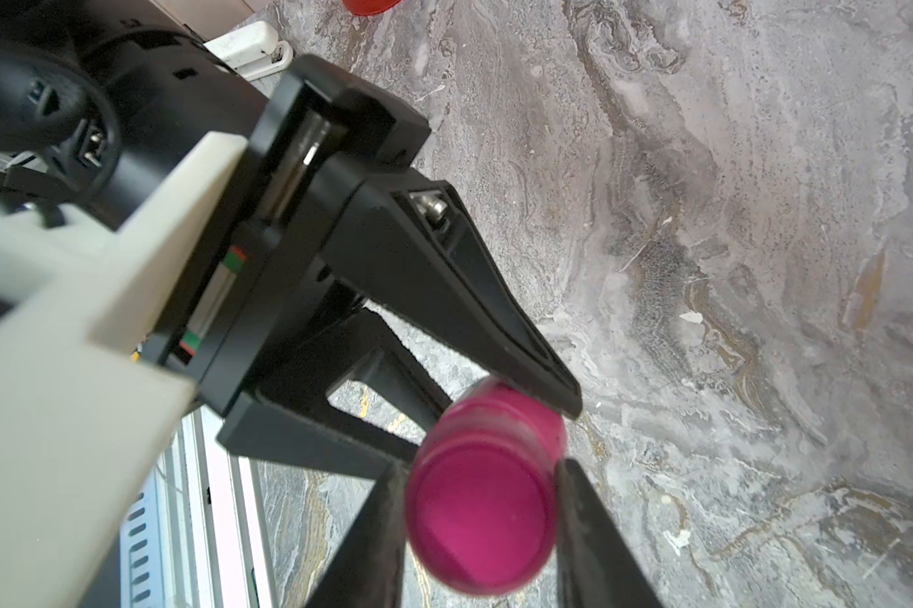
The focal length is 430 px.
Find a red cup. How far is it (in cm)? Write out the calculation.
Location: (480, 489)
Edge pixels: (410, 478), (554, 494)
Apparent span = √((554 - 410)² + (494 - 478)²) = 145 px
True span ≈ 2.9 cm
Depth = focal length × true span / apparent span = 430 × 2.9 / 145 = 8.6 cm
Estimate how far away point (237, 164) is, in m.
0.09
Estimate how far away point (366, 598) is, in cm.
6.2
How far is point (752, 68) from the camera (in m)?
0.31
